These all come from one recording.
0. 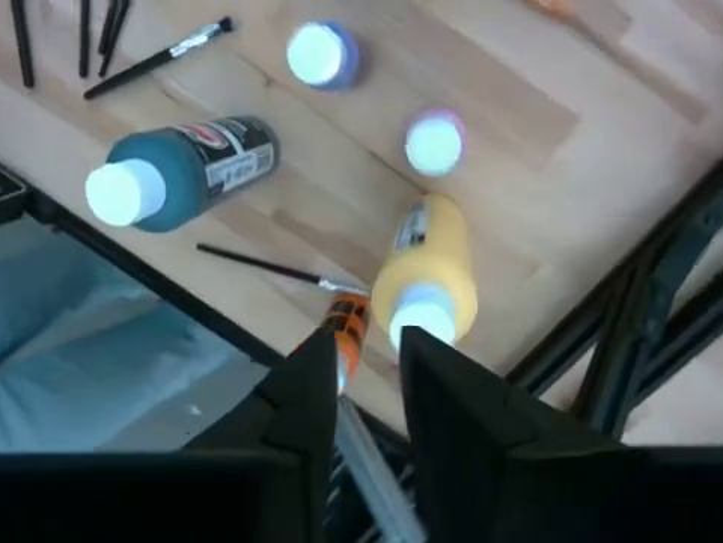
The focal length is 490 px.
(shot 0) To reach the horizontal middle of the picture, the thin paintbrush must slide right.
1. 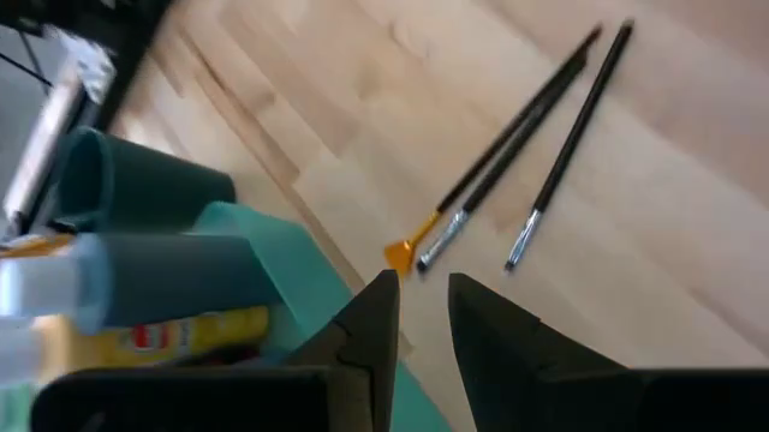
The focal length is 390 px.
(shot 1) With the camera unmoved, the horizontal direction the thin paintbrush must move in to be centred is left.
